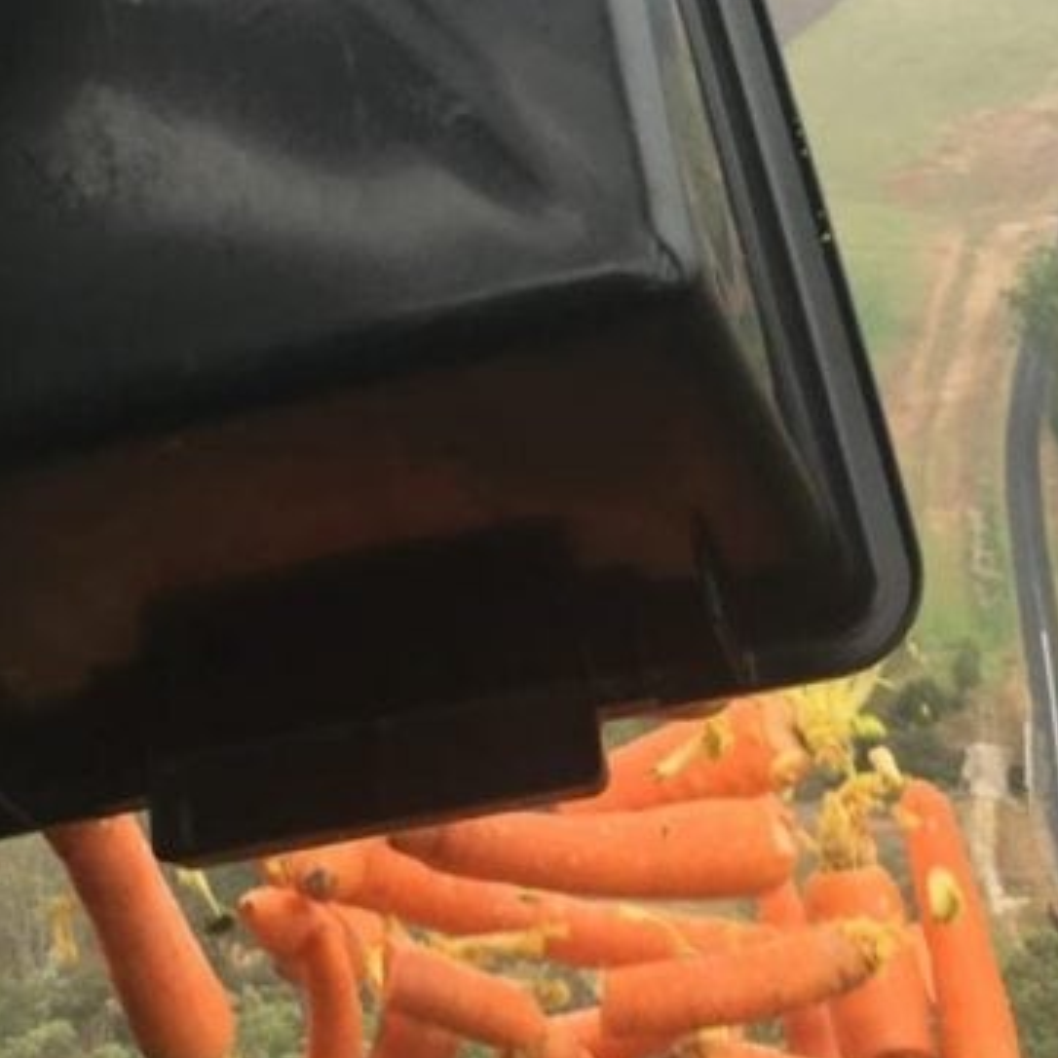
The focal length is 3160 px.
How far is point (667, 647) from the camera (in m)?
0.880
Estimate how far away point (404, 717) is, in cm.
88.8
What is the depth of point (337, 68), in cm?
77.8
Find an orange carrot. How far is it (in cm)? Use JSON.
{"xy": [495, 907], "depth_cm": 125.5}
